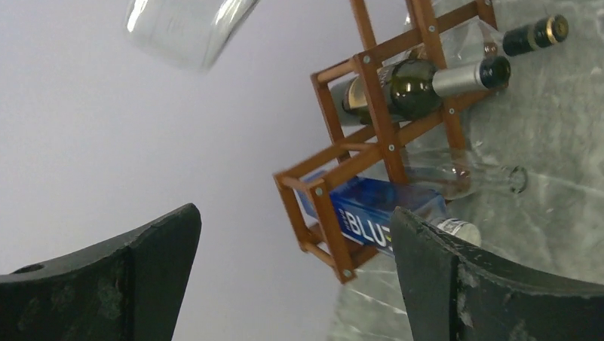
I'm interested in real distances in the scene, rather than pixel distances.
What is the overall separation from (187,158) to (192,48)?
14.72 inches

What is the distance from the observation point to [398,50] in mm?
384

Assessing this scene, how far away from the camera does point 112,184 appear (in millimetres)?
498

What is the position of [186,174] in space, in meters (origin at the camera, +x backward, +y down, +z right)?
(-0.544, 0.006, -0.192)

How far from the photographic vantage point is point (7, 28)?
0.451 m

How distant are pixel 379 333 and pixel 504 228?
25.2cm

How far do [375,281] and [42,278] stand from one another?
21.42 inches

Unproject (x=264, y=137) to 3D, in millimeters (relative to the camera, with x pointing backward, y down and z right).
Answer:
(-605, -61, -69)

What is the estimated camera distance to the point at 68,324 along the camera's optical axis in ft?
0.218

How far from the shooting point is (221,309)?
0.550 metres

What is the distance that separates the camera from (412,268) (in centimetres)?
11.9

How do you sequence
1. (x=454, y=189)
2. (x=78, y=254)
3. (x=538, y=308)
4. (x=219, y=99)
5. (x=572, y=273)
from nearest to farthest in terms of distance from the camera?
(x=538, y=308), (x=78, y=254), (x=572, y=273), (x=454, y=189), (x=219, y=99)

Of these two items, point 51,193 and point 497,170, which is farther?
point 51,193

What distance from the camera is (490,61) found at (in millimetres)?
288

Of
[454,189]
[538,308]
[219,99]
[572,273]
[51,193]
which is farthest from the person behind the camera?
[219,99]

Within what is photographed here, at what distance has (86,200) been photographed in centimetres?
48.2

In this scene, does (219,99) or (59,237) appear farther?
(219,99)

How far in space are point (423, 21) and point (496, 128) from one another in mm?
181

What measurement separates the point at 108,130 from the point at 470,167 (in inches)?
20.06

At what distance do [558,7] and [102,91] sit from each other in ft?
2.149

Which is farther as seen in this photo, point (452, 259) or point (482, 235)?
point (482, 235)

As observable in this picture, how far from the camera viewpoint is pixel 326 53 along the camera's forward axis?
0.676 meters

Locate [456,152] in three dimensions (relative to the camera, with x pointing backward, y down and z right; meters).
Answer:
(-0.402, -0.023, 0.193)
